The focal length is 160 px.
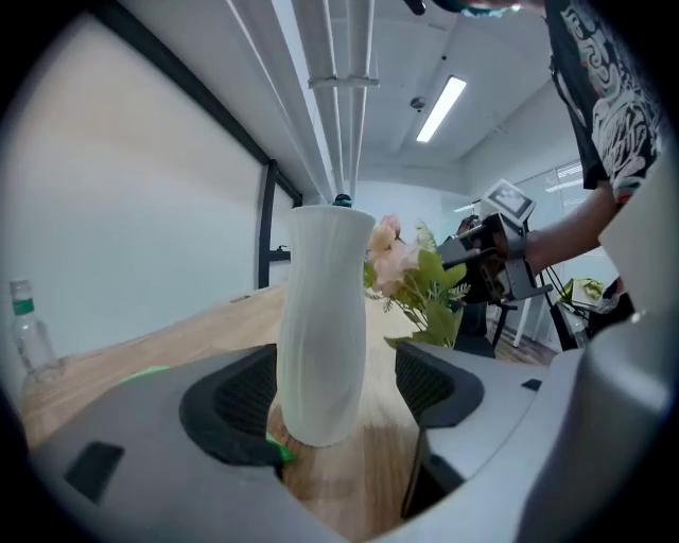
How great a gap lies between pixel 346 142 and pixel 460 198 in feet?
9.436

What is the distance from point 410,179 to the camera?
3.071 m

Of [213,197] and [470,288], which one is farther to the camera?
[213,197]

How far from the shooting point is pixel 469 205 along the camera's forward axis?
2992 mm

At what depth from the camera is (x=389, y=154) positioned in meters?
3.074

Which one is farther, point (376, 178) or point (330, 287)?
point (376, 178)

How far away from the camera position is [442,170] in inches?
117.64

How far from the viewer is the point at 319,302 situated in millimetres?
118

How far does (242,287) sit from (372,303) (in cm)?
103.7

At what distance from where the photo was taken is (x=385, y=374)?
0.845 feet

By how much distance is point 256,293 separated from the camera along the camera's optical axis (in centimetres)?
73.0

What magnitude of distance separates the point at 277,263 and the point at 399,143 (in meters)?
3.338

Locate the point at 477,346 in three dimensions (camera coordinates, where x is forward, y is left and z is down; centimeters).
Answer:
(78.0, -90.6, 50.6)

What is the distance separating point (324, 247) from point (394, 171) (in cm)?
385.5

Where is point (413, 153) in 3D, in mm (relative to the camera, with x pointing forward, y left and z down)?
(3021, -1730, -2664)

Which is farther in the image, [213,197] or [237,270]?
[237,270]

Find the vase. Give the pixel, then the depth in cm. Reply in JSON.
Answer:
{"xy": [321, 317], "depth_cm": 11.7}

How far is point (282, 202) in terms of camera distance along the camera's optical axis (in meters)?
1.776
